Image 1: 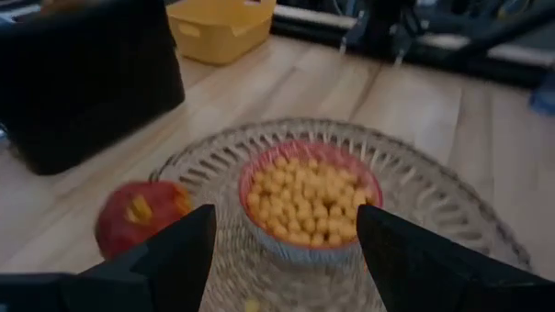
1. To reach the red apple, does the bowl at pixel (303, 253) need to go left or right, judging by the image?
left
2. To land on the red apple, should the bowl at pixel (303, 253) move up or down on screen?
up
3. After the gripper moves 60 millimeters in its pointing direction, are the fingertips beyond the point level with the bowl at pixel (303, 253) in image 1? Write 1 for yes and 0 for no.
0
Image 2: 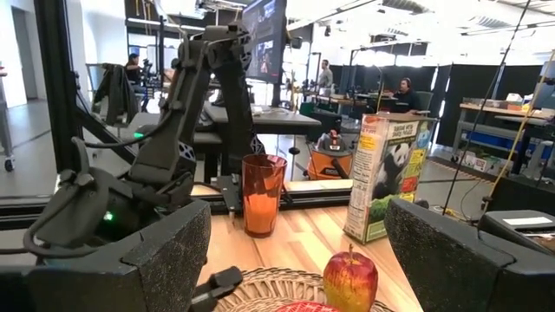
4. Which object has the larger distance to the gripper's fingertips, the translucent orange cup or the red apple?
translucent orange cup
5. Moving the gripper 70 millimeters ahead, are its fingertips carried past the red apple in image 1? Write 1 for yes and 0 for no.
0
